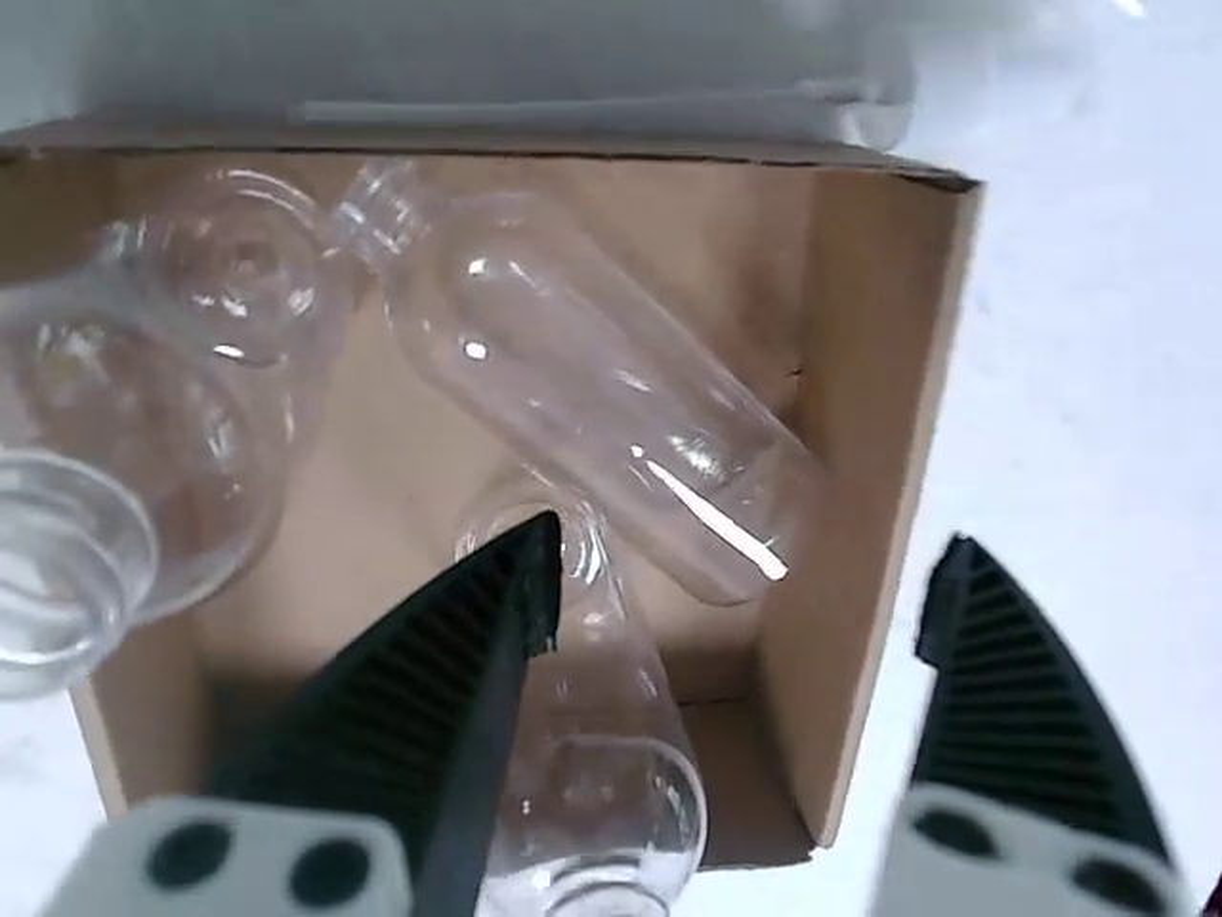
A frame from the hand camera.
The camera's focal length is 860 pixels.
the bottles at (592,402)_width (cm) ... 4.9
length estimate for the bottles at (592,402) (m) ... 0.119
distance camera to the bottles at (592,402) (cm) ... 20.5
